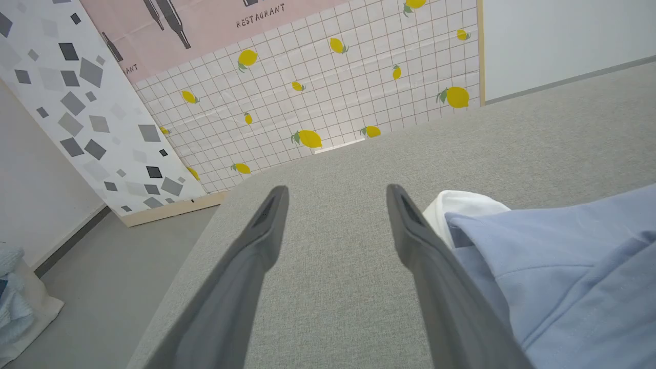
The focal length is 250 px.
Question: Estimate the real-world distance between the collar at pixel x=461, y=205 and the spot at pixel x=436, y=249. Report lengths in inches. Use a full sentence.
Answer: The distance separating the collar at pixel x=461, y=205 and the spot at pixel x=436, y=249 is roughly 7.2 inches.

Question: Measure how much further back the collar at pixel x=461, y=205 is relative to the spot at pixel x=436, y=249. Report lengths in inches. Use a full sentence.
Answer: The range offset of the collar at pixel x=461, y=205 beyond the spot at pixel x=436, y=249 is 6.2 inches.

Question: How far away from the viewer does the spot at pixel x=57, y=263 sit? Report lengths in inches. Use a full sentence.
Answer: The camera is separated from the spot at pixel x=57, y=263 by 53.1 inches.

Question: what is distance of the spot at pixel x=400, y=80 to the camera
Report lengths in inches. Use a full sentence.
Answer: The image puts the spot at pixel x=400, y=80 at a depth of 35.9 inches.

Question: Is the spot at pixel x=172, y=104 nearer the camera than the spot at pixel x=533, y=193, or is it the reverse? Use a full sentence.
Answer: Comparing the spot at pixel x=172, y=104 and the spot at pixel x=533, y=193, the smaller distance from the camera belongs to the spot at pixel x=533, y=193.

